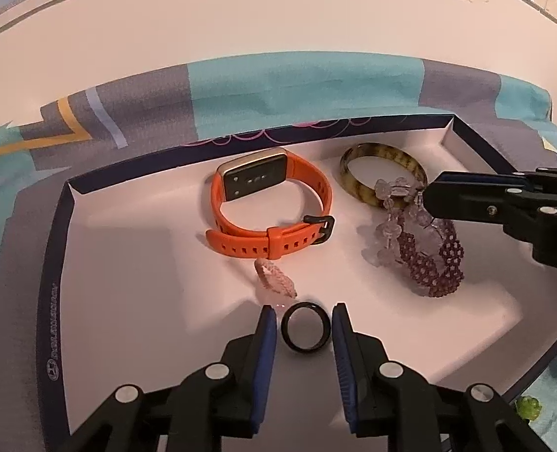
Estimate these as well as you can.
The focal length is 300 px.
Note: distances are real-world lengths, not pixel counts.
Operator: The spot at x=154, y=122 is how far from the spot at x=343, y=272? Roughly is fine. Spell it out.
Robot: Twenty-one centimetres.
Operator: The spot at x=222, y=24 is how far from the spot at x=96, y=155? Roughly is fine. Spell it out.
Robot: Sixteen centimetres.
Operator: The spot at x=131, y=284 is how far from the spot at x=217, y=218? Roughly is fine. Spell it out.
Robot: Six centimetres.
Operator: Is the spot at x=217, y=218 nearer than 20 centimetres to the camera or not?
Robot: Yes.
Operator: Judging by depth only, is the spot at x=131, y=284 nearer to the viewer than the spot at x=163, y=176?
Robot: Yes.
